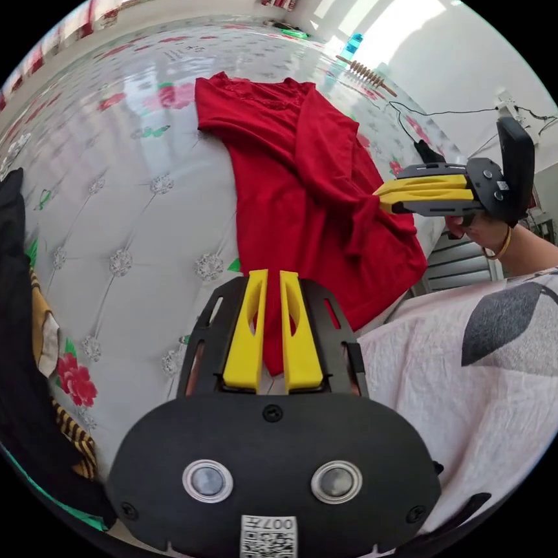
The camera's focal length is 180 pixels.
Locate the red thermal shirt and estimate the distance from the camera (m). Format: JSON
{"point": [300, 202], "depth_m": 0.27}
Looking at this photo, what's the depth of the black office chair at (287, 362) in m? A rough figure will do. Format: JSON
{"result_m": null}
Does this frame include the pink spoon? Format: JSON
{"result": false}
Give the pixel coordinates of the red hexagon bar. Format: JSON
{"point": null}
